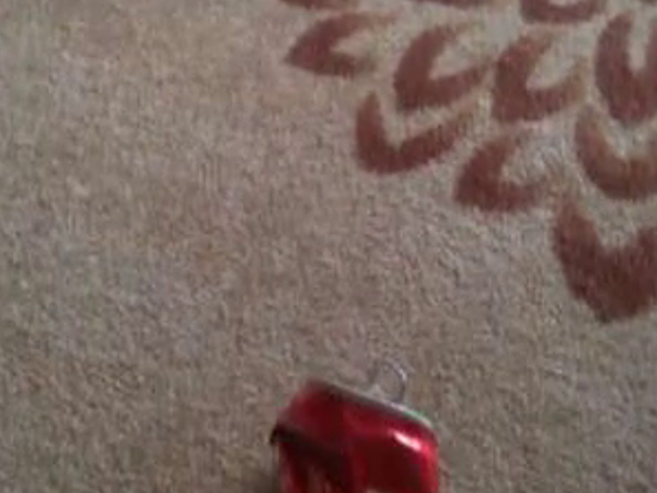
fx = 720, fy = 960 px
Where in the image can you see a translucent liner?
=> I can't tell, because I don't see any translucent liner.
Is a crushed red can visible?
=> yes
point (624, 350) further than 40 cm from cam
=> no
